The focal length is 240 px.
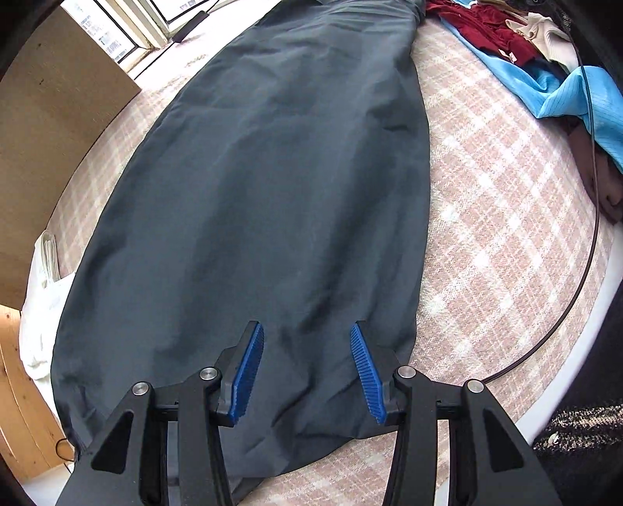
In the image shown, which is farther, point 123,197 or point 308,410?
point 123,197

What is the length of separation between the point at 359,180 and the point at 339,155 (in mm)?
25

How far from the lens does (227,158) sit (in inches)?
6.49

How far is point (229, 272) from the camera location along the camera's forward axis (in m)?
0.16

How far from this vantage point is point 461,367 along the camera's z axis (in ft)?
0.46

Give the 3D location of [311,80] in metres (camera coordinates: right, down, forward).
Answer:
(0.002, -0.167, 0.169)

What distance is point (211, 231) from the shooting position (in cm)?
16.0

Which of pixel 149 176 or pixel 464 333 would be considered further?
pixel 149 176

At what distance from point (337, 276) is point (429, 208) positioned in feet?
0.27

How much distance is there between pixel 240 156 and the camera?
0.539 feet

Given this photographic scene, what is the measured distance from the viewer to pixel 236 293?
15.5cm

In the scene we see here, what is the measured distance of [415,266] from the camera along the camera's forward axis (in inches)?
5.65

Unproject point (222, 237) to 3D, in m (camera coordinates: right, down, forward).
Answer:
(-0.060, -0.020, 0.159)

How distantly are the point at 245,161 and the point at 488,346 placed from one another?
234 millimetres

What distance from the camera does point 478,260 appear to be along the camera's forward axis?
0.479 feet

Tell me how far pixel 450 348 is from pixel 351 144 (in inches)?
6.31

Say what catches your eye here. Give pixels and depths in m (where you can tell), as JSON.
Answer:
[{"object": "pink checked cloth", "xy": [502, 241], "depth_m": 0.144}, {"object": "black cable", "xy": [594, 241]}]

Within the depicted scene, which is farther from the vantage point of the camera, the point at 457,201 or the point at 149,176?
the point at 149,176
